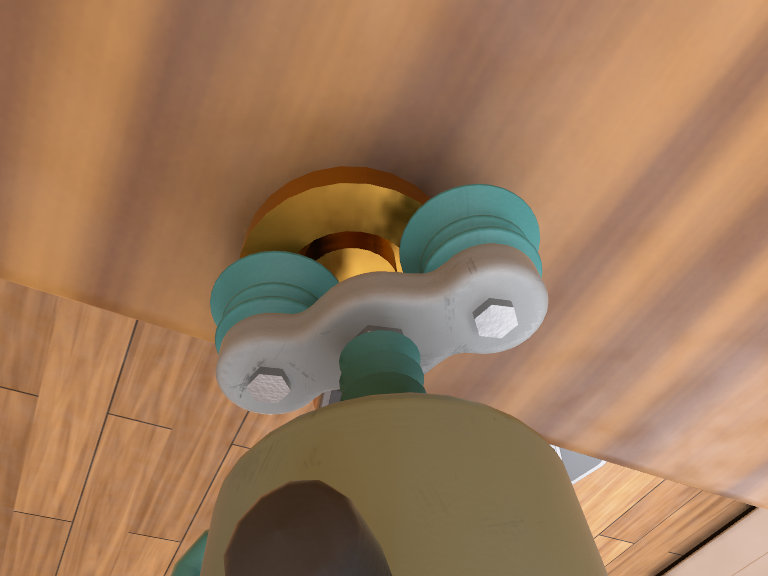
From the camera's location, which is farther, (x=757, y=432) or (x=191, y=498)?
(x=191, y=498)

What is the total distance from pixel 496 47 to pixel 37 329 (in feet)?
3.92

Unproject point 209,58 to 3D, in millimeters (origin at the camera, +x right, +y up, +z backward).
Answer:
(-39, 51, -125)

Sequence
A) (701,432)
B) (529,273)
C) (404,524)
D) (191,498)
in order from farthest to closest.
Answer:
(191,498) > (701,432) > (529,273) > (404,524)

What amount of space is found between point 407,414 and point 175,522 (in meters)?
1.64

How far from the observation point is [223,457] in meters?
1.34

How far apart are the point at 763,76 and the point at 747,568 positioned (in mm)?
1896

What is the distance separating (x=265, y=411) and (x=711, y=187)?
131mm

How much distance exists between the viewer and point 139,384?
1.19 meters

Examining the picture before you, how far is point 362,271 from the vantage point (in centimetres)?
14.6

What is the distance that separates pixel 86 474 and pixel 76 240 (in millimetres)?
1430

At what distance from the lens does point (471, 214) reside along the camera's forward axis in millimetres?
121

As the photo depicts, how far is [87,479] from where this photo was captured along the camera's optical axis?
135.5cm

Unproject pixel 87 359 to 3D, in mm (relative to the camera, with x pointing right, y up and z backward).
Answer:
(-603, -145, -1139)

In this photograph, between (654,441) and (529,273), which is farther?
(654,441)

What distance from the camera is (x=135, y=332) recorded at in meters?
1.11

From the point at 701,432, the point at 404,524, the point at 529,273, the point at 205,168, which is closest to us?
the point at 404,524

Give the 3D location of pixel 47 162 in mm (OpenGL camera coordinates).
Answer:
(-82, 30, -136)

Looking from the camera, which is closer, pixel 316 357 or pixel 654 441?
pixel 316 357

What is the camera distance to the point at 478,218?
11.7 centimetres

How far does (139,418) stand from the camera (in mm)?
1247

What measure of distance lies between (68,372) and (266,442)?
1268mm

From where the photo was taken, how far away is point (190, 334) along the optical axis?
0.562 ft
